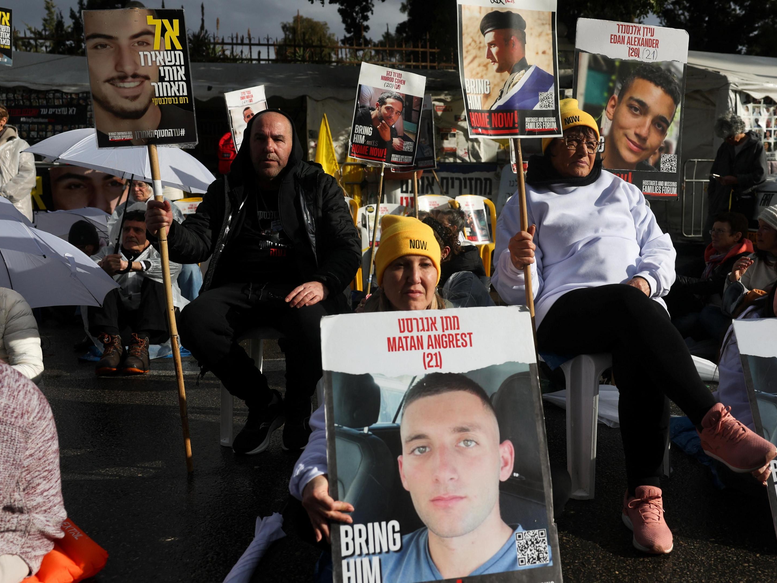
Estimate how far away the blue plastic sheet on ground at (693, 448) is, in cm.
371.9
